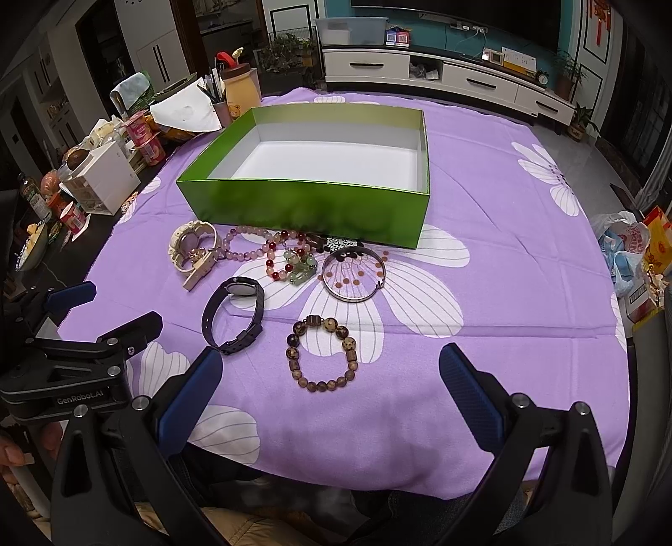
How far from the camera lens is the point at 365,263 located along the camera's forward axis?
0.843 feet

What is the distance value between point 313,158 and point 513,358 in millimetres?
367

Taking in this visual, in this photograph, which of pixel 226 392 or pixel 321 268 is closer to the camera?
pixel 226 392

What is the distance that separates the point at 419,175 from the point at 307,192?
0.535 feet

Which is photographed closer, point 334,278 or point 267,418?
point 267,418

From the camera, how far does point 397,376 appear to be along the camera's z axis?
19.6 centimetres

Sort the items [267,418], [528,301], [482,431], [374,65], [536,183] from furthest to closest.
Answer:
[374,65], [536,183], [528,301], [267,418], [482,431]

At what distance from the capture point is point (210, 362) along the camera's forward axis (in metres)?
0.10

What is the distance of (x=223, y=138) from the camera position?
0.31 m

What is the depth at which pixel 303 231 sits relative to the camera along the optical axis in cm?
28.0

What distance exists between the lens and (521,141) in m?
0.39

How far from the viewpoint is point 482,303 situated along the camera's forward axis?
0.22m

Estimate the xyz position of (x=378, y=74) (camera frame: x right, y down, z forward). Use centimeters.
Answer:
(32.7, -141.3, 142.0)

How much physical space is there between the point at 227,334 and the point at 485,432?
0.731 ft

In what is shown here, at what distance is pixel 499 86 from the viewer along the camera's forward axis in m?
1.20

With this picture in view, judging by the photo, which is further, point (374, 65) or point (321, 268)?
point (374, 65)

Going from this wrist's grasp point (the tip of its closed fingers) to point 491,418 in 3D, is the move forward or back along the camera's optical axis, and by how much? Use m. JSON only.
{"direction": "back", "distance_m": 0.067}

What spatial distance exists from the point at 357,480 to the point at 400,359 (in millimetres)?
109

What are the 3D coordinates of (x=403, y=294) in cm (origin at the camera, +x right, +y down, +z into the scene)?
(6.7, 2.0, 23.6)

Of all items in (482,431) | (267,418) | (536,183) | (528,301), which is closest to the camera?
(482,431)

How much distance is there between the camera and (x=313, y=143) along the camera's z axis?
388 mm

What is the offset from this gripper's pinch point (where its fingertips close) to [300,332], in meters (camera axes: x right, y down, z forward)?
(-0.029, 0.015, 0.090)

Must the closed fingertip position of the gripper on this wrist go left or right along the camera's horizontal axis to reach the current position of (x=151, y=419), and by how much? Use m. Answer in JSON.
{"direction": "left", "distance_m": 0.059}

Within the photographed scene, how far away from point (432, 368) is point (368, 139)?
338mm

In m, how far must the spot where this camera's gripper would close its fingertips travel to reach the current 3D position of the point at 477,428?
0.08

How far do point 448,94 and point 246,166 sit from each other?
6.082 ft

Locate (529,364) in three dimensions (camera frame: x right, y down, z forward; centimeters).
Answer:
(18.7, 8.7, 18.1)
